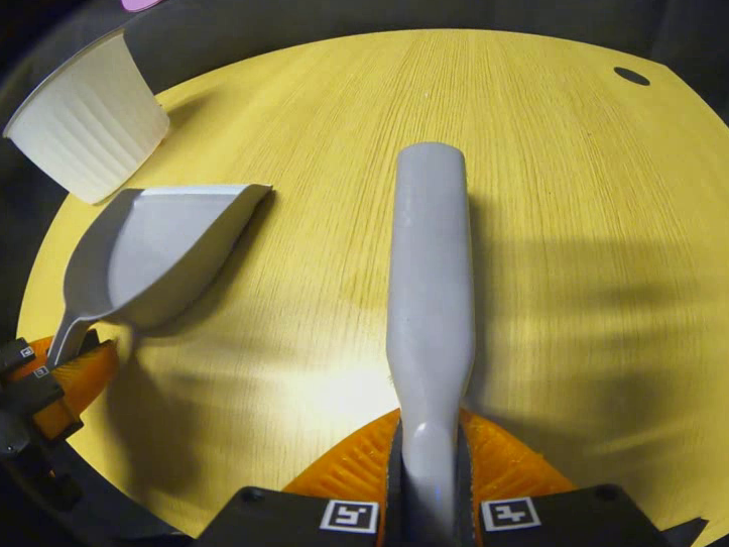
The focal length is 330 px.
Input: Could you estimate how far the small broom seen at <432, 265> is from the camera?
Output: 4.3 in
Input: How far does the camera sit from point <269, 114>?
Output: 11.3 in
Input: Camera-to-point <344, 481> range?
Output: 3.3 in
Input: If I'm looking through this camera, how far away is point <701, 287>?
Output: 5.2 in
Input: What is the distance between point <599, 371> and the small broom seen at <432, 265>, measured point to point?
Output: 4.6 in
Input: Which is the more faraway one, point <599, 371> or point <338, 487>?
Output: Point <599, 371>
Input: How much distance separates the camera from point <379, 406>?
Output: 6.0 in
